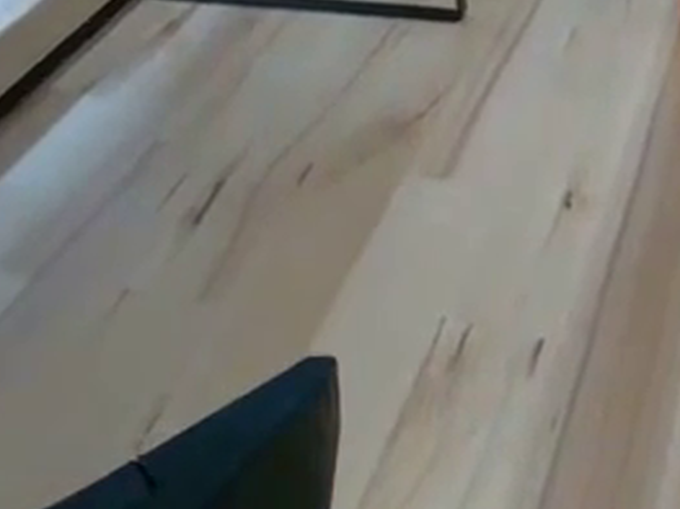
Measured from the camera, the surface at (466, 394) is 0.28 m away.
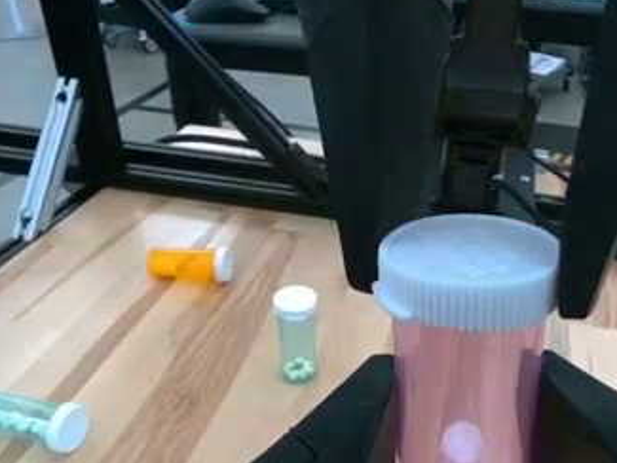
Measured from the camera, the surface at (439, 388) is 0.08 m away.
